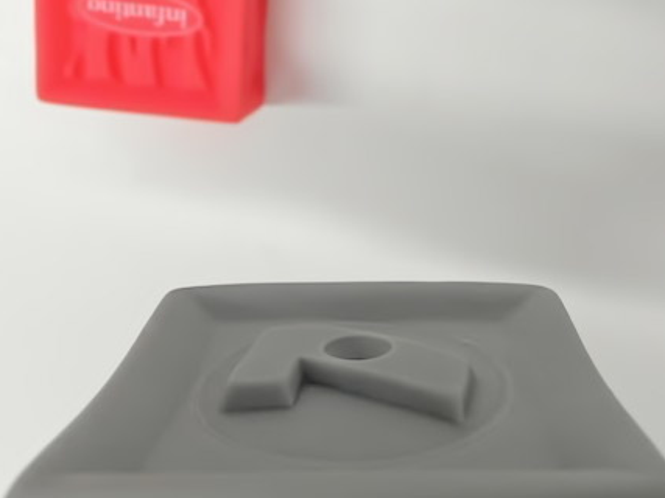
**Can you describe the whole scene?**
A grey block with a raised angular shape and a round hole on its face fills the lower part of the view. A blurry red block with upside-down "infantino" lettering is at the upper left. Both are against a plain, pale surface with soft shadows.

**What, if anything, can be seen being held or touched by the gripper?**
No gripper fingers are visible, so nothing can be seen being held or touched by them.

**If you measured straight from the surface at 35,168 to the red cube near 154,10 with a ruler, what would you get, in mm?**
92

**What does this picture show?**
It shows a close view of a grey embossed block, with a red block further back on a plain whitish surface.

